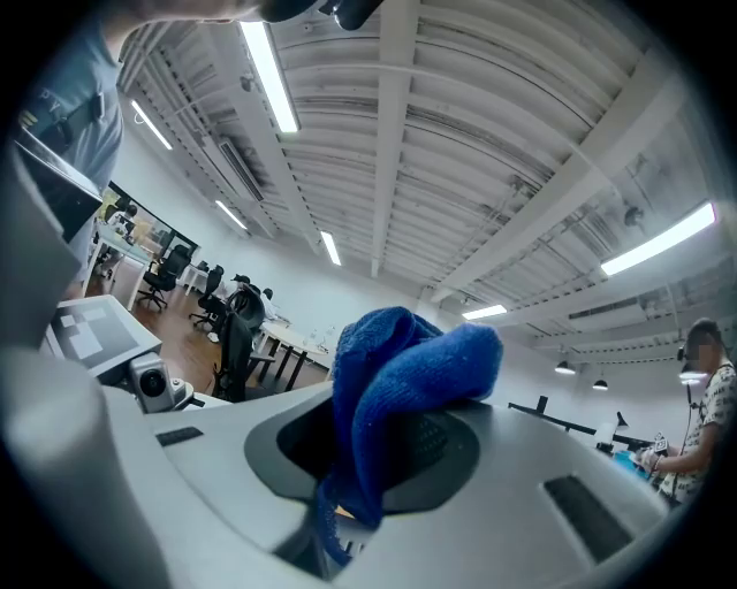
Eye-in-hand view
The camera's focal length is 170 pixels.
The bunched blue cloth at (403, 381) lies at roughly 7.1 cm from the camera.
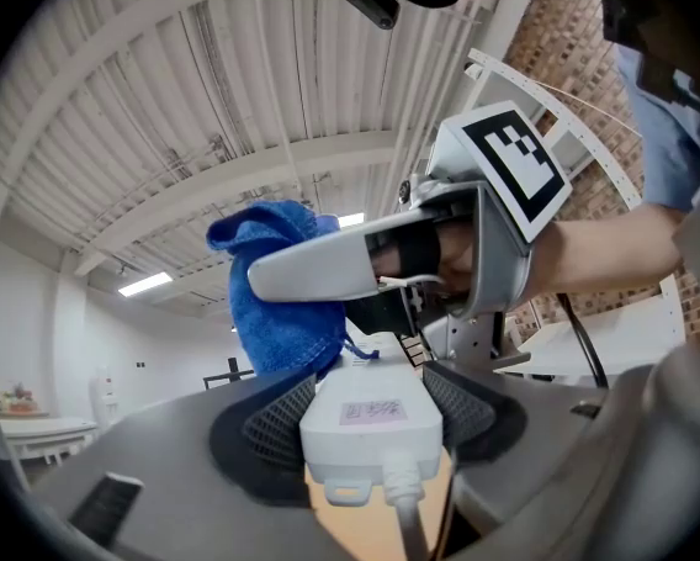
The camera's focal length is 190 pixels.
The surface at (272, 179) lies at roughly 157.5 cm from the camera.
